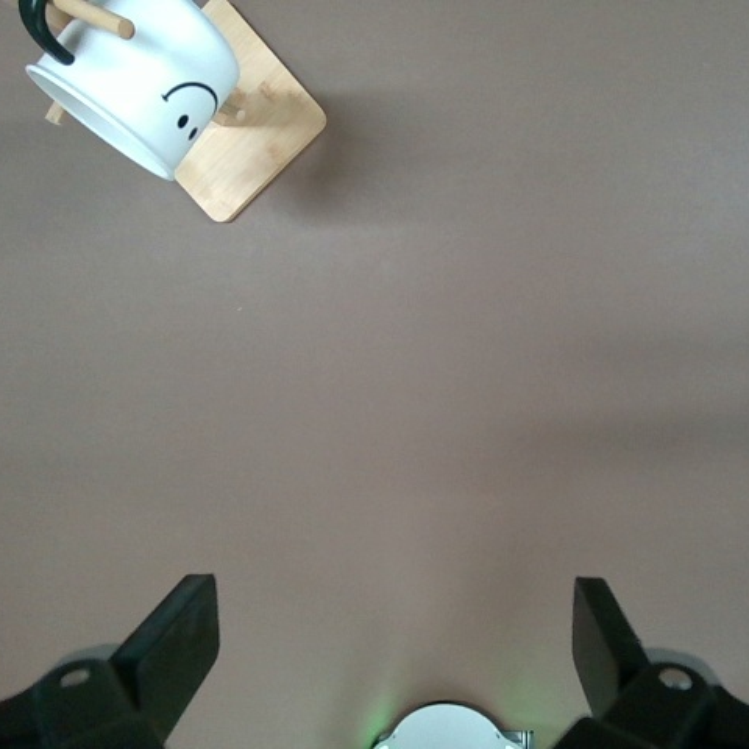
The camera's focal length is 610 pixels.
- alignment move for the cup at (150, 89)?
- 146 millimeters to the left, then 207 millimeters up
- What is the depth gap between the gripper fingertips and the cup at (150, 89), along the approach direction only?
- 185 millimeters
